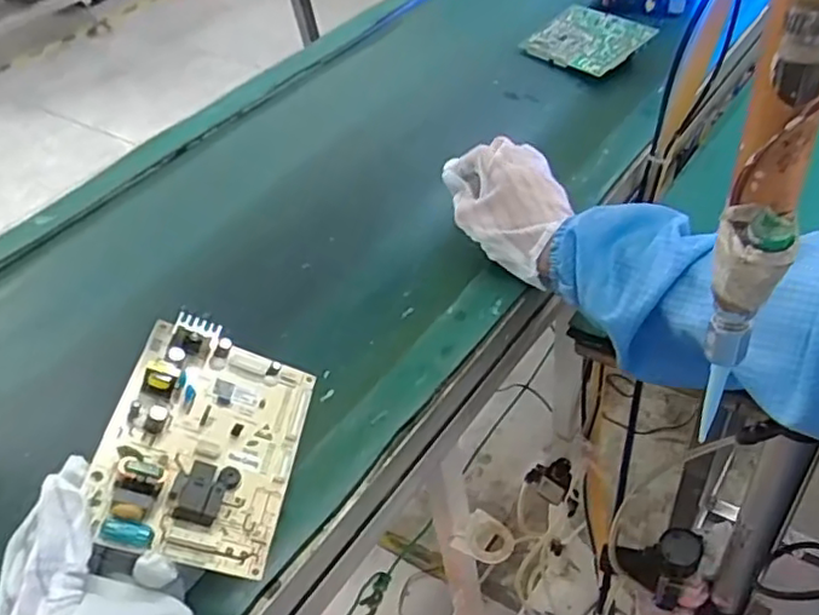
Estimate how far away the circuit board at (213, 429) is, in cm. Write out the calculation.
Opposite edges: (198, 315), (135, 554)
True size: about 14.1 cm
Size in the image = sqrt((198 - 135)^2 + (554 - 315)^2) = 247 px
Focal length: about 680 px
Distance from the camera = focal length * true size / size in the image = 680 * 14.1 / 247 = 38.8 cm
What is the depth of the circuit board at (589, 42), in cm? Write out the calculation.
Opposite edges: (519, 47), (658, 30)
True size: about 16.9 cm
Size in the image = sqrt((658 - 519)^2 + (47 - 30)^2) = 140 px
Distance from the camera = focal length * true size / size in the image = 680 * 16.9 / 140 = 82.1 cm
